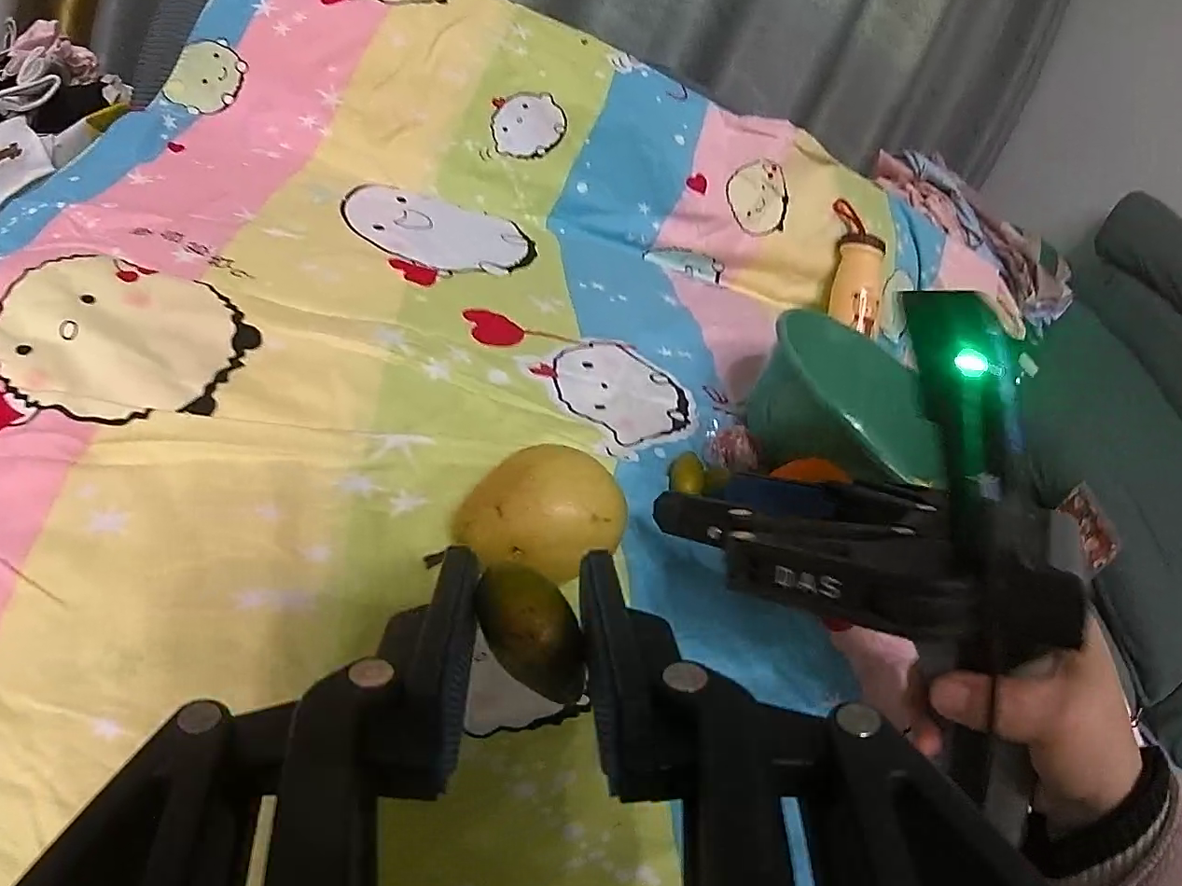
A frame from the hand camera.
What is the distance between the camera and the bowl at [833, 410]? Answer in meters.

0.284 meters

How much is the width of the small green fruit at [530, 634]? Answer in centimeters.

1.8 centimeters

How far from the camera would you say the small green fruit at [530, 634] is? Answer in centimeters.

10.7 centimeters

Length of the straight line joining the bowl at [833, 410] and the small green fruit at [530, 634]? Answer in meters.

0.247 meters

